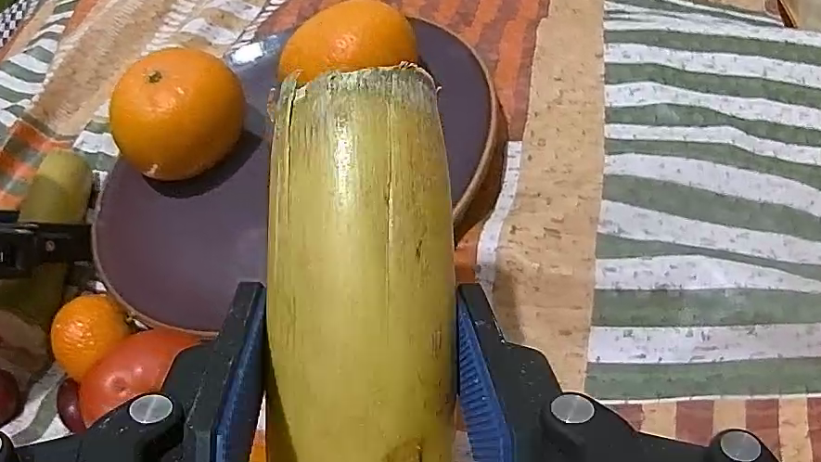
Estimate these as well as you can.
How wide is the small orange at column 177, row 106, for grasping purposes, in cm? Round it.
6 cm

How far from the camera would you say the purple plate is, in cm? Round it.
25 cm

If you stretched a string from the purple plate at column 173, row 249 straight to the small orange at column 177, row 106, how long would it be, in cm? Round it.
6 cm

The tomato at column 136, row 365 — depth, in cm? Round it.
16 cm

